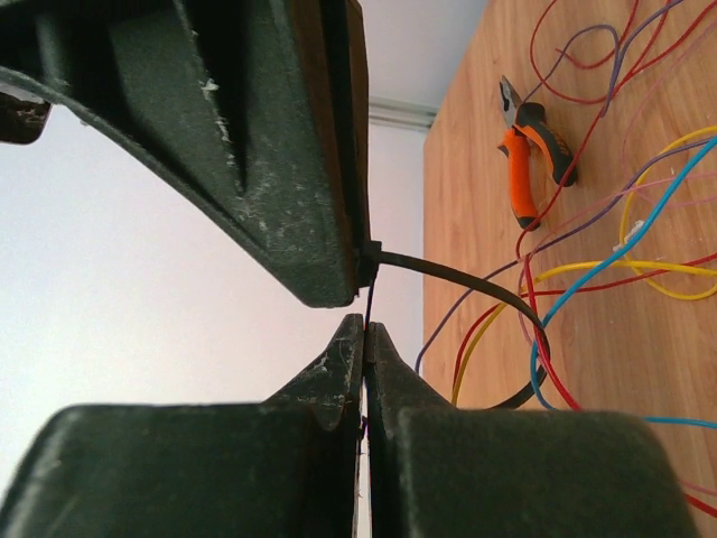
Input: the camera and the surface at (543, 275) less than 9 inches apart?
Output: no
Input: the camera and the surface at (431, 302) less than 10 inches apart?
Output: no
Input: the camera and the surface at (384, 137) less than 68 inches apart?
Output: yes
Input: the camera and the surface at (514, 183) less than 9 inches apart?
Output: no
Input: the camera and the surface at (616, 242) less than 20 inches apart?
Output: yes
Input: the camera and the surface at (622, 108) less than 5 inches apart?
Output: no
